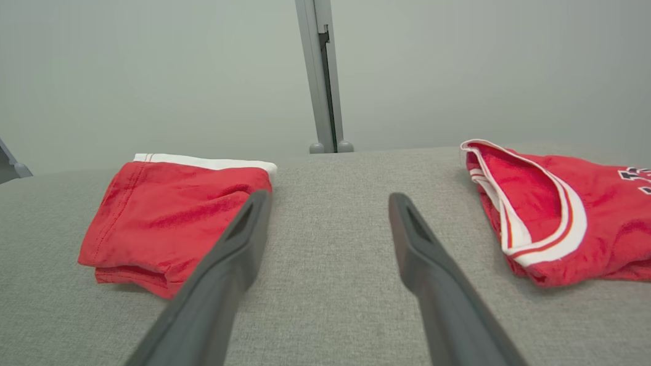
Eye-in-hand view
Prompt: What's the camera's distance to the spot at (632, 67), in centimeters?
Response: approx. 54.5 centimeters

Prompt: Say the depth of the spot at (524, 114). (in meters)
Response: approx. 0.633 meters

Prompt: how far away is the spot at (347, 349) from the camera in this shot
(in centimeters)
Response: approx. 19.8 centimeters

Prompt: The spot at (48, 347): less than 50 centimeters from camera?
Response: yes

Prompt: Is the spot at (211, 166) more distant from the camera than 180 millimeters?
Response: yes

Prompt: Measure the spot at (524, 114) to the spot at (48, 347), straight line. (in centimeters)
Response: approx. 80.8 centimeters

